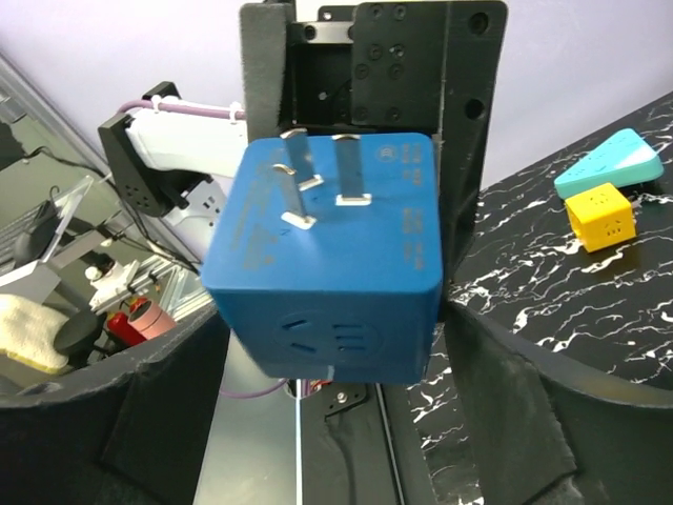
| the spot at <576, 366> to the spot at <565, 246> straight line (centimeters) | 56.6 |
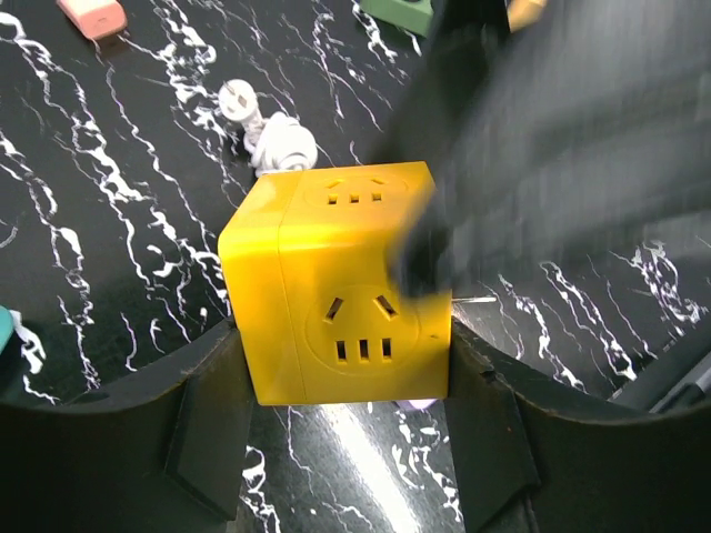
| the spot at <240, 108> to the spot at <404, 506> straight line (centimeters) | 35.6 |
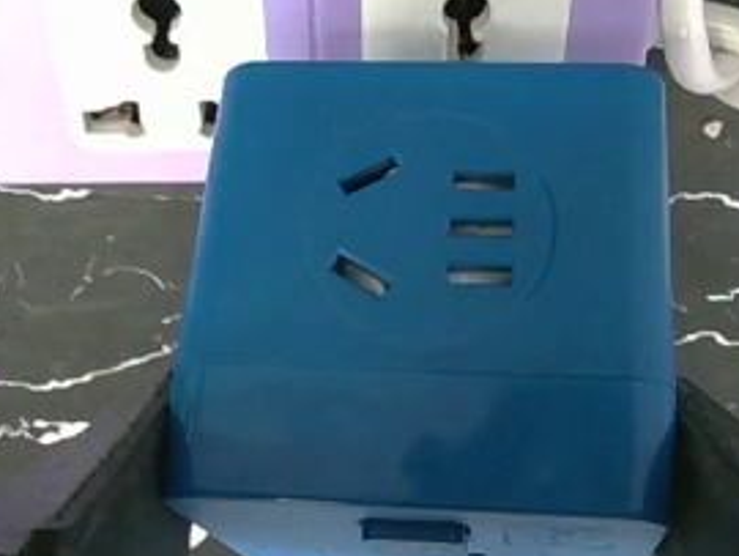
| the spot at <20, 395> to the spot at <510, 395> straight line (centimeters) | 18.6 |
